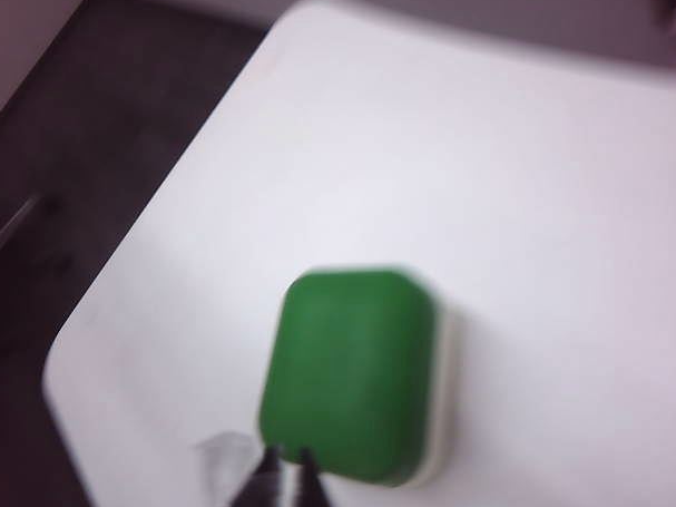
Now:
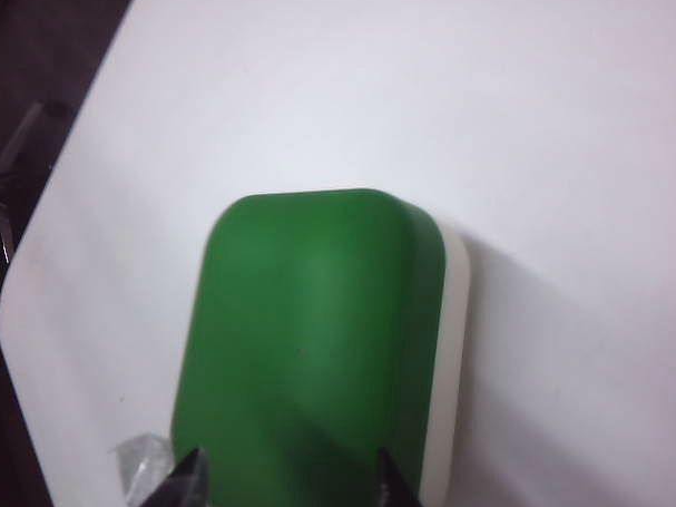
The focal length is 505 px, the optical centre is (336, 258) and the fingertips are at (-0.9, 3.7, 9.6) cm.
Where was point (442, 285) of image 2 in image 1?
[441, 332]
